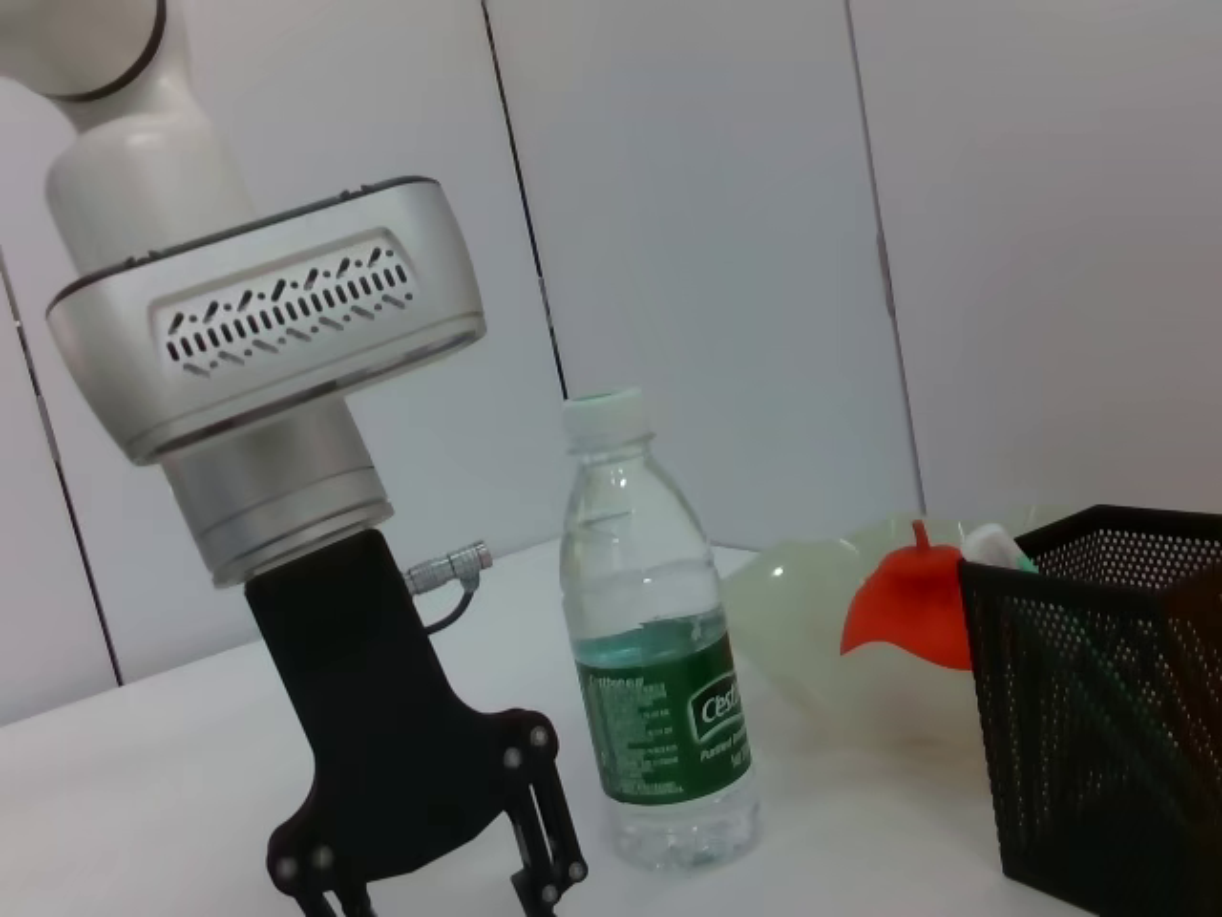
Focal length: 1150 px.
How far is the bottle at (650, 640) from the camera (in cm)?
42.4
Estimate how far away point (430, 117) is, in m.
0.940
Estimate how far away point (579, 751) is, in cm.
56.2
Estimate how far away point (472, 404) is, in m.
0.974
